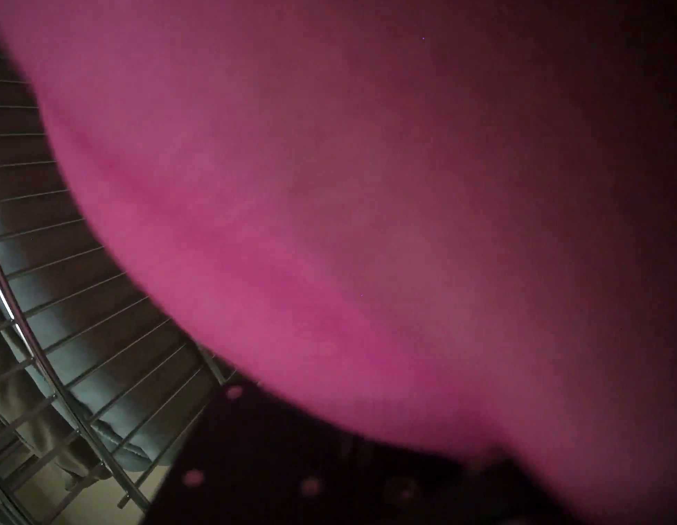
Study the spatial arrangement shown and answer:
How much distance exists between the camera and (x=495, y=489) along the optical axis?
52 mm

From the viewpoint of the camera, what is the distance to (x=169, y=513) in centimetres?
5.2

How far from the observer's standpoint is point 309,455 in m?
0.07

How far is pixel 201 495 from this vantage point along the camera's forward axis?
56 mm

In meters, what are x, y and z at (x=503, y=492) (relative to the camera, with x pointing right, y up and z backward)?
(0.027, -0.038, -0.051)

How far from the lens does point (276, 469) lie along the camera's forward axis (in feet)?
0.20

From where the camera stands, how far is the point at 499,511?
1.87 inches

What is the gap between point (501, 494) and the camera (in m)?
0.05

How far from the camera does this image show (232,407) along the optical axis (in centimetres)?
7.6

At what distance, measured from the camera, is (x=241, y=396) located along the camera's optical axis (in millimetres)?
80
